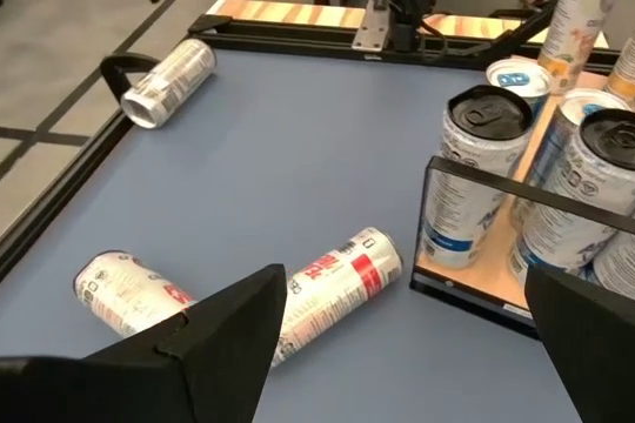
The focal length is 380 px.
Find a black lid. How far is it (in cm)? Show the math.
Position in the image: (489, 112)
Edges: (449, 106), (532, 120)
Size in pixels = sqrt((532 - 449)^2 + (120 - 106)^2) = 84 px
True size ≈ 5.4 cm
Depth = focal length * true size / size in pixels = 380 * 5.4 / 84 = 24.4 cm
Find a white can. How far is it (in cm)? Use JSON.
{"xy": [126, 293], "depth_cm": 32.3}
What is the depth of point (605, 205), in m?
0.232
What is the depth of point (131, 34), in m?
2.248
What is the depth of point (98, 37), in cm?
223.0
